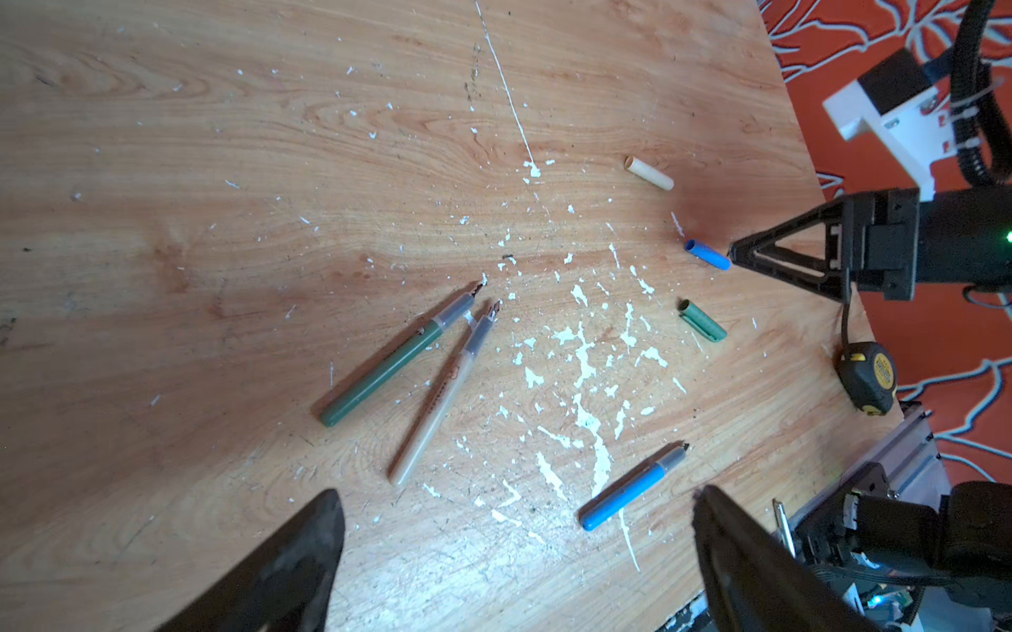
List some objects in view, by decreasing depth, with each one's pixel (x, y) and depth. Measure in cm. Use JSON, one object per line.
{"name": "black tape measure", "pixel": [866, 371], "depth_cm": 43.2}
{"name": "blue marker", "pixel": [700, 250], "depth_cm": 36.9}
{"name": "blue marker", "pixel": [600, 509], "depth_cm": 25.1}
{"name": "green marker", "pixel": [425, 336], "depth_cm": 22.3}

